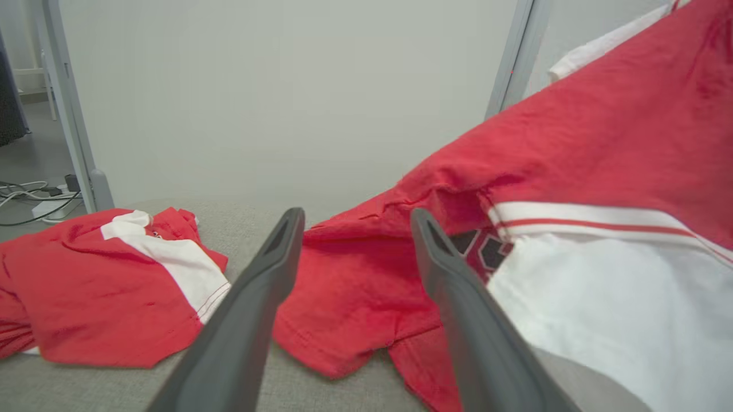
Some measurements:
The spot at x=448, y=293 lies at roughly 2.9 inches from the camera.
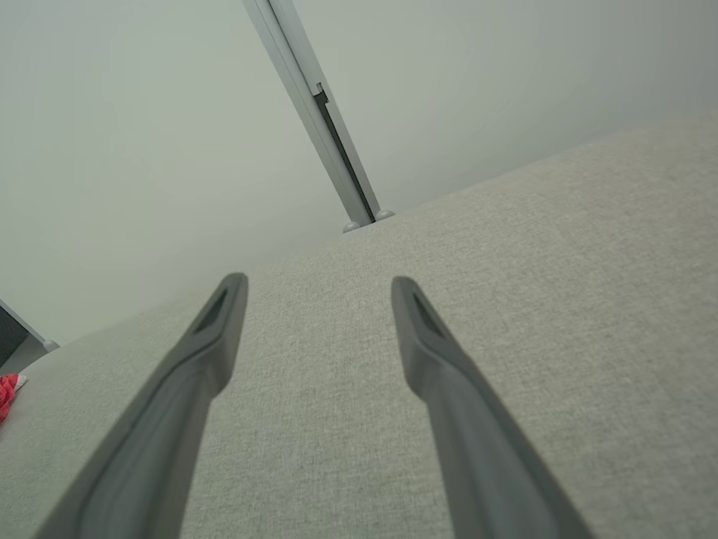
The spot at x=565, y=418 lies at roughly 6.9 inches from the camera.
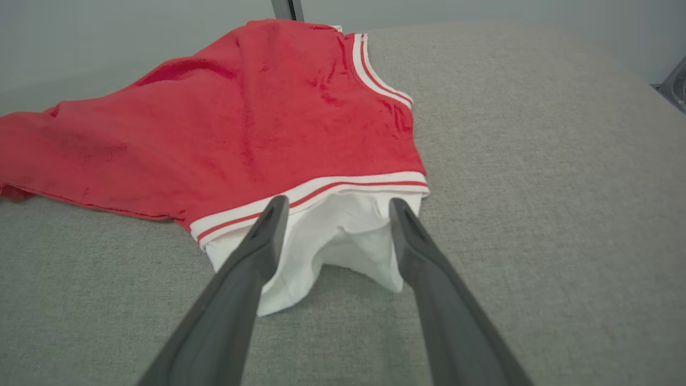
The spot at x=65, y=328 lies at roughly 6.0 inches from the camera.
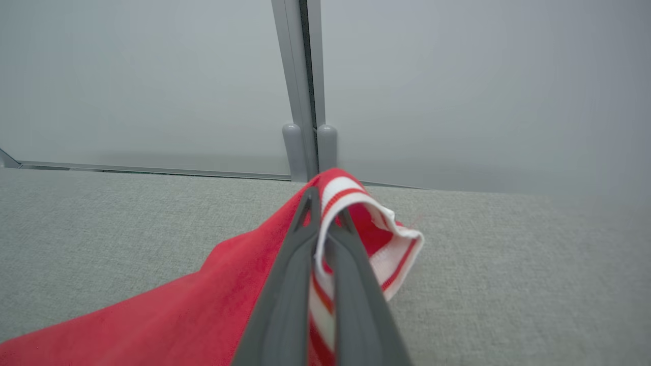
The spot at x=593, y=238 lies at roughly 7.6 inches from the camera.
